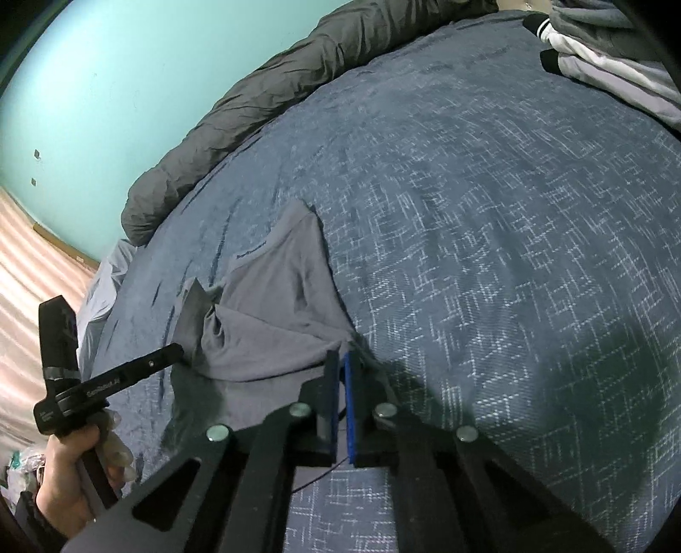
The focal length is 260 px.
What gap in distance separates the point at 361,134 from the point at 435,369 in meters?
0.304

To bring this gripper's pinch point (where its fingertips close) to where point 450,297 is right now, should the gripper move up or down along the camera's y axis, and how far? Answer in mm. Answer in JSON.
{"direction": "up", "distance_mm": 34}

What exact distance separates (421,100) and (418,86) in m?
0.068

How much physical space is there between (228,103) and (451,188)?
0.936 metres

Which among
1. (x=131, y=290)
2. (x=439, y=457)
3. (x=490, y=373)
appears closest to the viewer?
(x=439, y=457)

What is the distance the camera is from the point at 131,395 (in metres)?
0.352

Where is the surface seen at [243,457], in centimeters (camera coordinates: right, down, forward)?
(-2.8, 4.8, 6.1)

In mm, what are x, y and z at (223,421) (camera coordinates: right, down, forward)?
(-96, 106, 182)

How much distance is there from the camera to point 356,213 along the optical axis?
219 millimetres

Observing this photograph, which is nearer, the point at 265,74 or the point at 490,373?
the point at 490,373

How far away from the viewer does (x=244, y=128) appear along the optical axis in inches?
27.36

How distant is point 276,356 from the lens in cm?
18.2

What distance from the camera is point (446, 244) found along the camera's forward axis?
0.153 metres

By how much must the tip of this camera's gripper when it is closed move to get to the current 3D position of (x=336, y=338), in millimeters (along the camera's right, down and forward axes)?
(-4, -8, 30)

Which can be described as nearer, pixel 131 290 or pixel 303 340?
pixel 303 340

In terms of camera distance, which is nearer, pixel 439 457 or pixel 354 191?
pixel 439 457

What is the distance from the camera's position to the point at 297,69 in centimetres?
57.2

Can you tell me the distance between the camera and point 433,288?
14.5cm

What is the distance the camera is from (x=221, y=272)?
1.032ft

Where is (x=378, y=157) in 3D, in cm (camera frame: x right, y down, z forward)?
(4.0, -14.2, 24.7)

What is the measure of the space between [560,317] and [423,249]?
0.095 meters

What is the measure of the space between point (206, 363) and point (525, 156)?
32.8cm

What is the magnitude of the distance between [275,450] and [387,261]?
5.57 inches

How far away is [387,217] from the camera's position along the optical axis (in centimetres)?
19.5

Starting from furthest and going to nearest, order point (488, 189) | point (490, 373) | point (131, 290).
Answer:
point (131, 290) > point (488, 189) > point (490, 373)

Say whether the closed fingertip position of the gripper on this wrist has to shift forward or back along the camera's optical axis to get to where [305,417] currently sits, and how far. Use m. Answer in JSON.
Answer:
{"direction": "back", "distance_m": 0.054}

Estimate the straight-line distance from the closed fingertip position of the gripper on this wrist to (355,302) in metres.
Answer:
0.055
